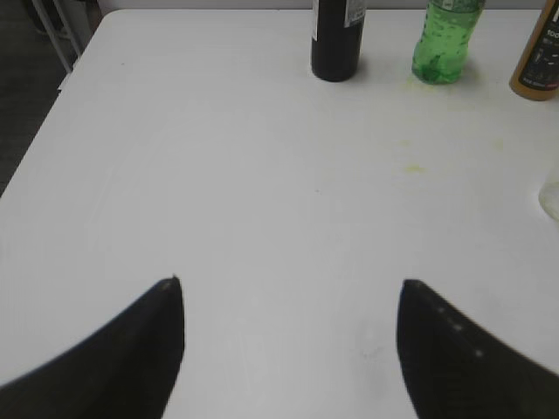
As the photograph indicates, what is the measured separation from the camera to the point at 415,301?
10.4 cm

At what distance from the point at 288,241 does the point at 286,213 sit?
3.4cm

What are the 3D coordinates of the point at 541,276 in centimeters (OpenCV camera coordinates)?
(23.6, 7.2, 39.3)

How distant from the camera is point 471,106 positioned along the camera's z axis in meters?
0.545

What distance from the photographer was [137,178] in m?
0.472

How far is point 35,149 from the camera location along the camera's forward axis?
0.503 m

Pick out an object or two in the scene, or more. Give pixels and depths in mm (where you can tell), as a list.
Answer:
- green bottle (445, 39): 519 mm
- NFC orange juice (541, 61): 504 mm
- transparent cup (550, 193)
- dark wine bottle (338, 39): 531 mm

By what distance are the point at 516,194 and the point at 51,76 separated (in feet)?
6.610

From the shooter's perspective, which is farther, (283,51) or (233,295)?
(283,51)

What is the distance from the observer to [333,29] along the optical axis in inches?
20.53

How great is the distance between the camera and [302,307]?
0.375 meters

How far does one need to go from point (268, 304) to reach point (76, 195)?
0.241 m

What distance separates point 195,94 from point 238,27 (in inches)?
6.73

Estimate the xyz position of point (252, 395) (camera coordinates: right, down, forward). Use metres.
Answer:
(-0.022, 0.152, 0.331)

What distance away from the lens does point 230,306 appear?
37.7cm

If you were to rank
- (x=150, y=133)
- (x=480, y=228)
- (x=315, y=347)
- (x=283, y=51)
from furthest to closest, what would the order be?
(x=283, y=51), (x=150, y=133), (x=480, y=228), (x=315, y=347)

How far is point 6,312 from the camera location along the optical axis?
14.79 inches

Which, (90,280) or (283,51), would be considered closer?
(90,280)
